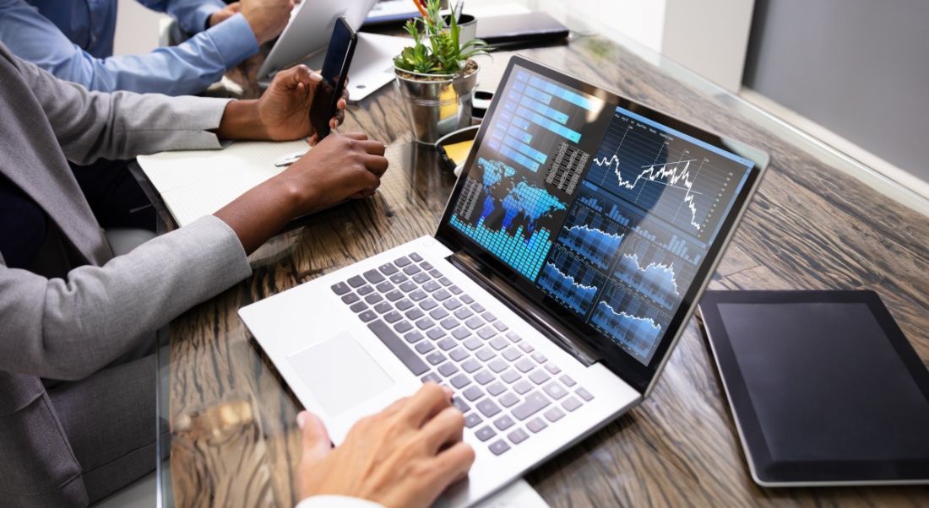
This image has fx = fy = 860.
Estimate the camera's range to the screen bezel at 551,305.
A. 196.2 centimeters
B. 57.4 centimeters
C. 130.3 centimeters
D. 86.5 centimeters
D. 86.5 centimeters
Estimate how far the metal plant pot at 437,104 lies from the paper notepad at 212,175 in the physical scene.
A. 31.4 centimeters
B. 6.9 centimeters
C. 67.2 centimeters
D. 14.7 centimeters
A. 31.4 centimeters
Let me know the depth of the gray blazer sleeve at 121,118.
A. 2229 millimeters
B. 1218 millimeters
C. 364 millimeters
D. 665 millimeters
B. 1218 millimeters
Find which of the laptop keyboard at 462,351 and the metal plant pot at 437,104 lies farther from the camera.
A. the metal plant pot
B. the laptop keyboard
A. the metal plant pot
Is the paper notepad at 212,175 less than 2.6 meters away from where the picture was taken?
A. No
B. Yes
B. Yes
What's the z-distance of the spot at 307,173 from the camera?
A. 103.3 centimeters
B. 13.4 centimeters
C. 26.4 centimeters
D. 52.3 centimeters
A. 103.3 centimeters
